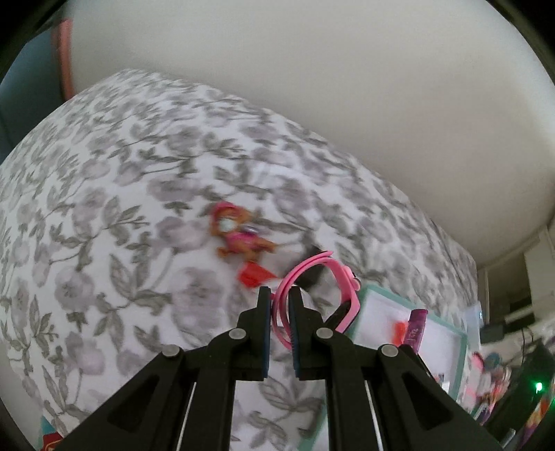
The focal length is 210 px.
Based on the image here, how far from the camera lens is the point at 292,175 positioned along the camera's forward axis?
0.325 metres

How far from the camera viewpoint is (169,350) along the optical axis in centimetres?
6.2

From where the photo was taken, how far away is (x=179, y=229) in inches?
9.35

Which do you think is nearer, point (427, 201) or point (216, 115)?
point (216, 115)

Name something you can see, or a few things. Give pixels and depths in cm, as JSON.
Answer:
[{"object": "pink watch", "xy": [330, 295], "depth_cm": 25.4}]

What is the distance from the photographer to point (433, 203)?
42.1 cm

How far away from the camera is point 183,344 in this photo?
184mm

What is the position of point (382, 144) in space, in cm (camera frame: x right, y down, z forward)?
(23.0, -20.5, 38.9)

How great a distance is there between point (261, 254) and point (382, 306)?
18.6cm

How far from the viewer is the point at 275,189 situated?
0.303m

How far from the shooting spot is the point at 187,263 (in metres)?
0.223

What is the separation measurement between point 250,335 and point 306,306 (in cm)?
17.3

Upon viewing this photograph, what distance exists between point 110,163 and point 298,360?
1.198 feet

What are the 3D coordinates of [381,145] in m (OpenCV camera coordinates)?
(0.228, -0.203, 0.392)

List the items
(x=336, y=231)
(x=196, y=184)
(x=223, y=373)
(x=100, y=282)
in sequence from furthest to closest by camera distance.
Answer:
1. (x=336, y=231)
2. (x=196, y=184)
3. (x=100, y=282)
4. (x=223, y=373)

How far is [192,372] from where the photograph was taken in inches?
2.42

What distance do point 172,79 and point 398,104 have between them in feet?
1.797
